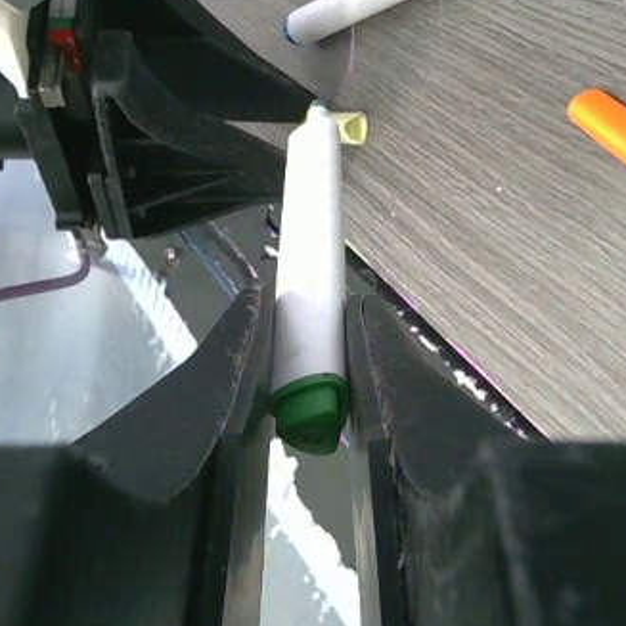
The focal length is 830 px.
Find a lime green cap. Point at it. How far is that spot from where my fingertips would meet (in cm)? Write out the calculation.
Where the fingertips would meet: pixel (308, 313), depth ≈ 14.9 cm
Lime green cap: pixel (309, 402), depth ≈ 11.9 cm
Forward = object depth - fingertip depth = 11.9 - 14.9 = -3.0 cm
Right of the fingertips ≈ 0.1 cm
Down from the fingertips ≈ 0.9 cm
Distance = √(forward² + right² + down²) = √((-3.0)² + 0.1² + 0.9²) = 3.1 cm
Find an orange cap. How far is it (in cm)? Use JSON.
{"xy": [596, 111], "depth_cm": 23.2}
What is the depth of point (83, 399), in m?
0.565
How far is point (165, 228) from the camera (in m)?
0.325
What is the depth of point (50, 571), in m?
0.037
